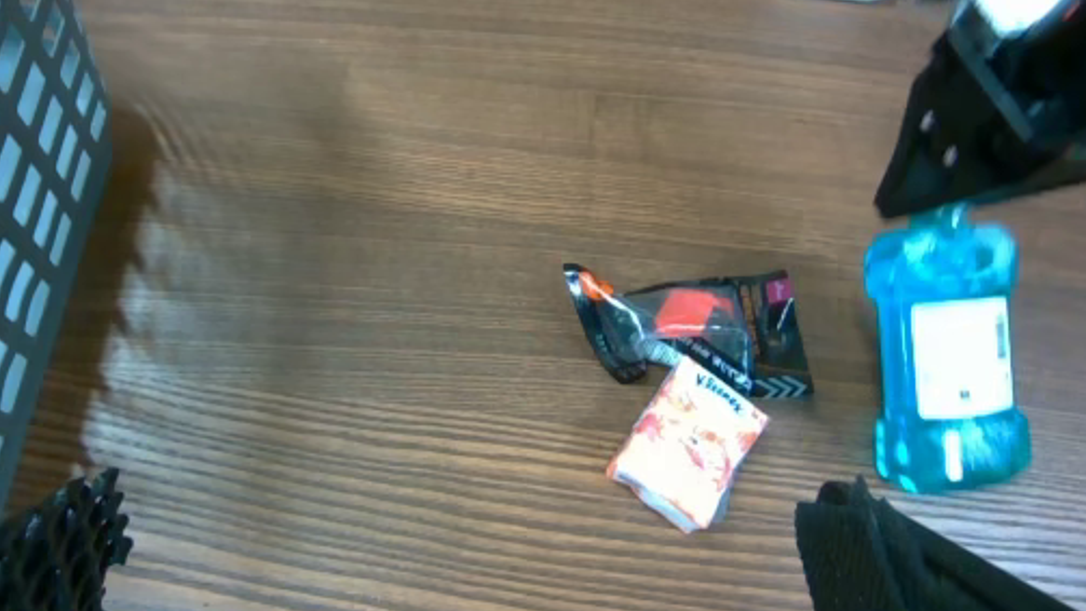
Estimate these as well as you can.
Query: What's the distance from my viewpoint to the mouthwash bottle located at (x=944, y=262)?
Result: 34.1 cm
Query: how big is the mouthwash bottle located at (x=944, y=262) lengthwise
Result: 13.7 cm
